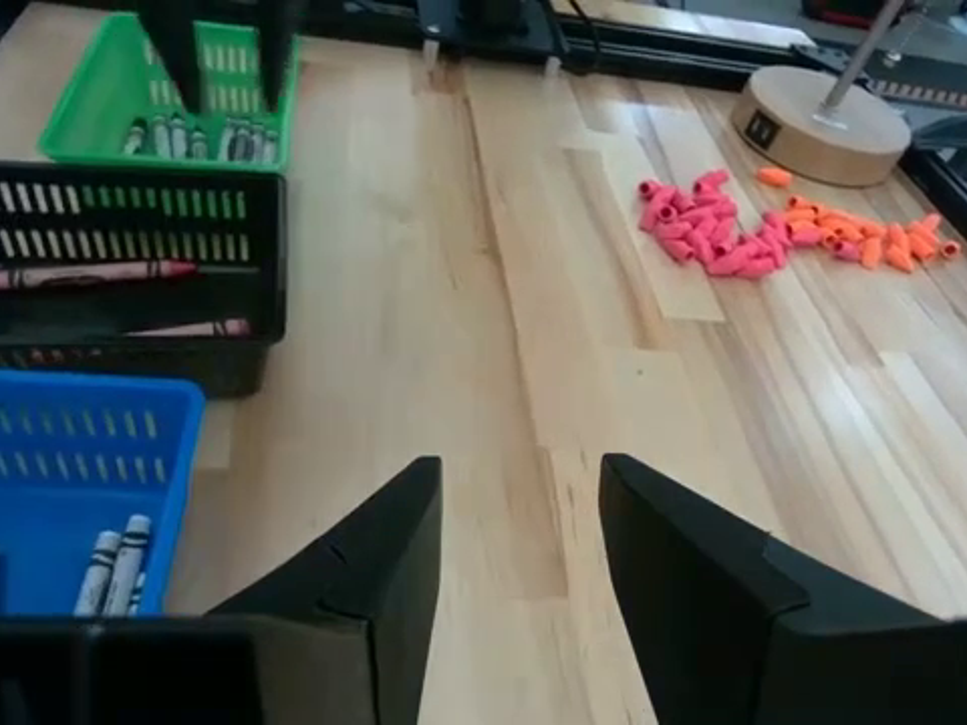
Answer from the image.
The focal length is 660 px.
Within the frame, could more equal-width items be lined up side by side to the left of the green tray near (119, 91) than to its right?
no
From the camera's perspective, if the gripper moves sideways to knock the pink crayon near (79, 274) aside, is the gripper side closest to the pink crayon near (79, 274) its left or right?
left
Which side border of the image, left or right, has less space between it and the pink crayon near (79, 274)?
left
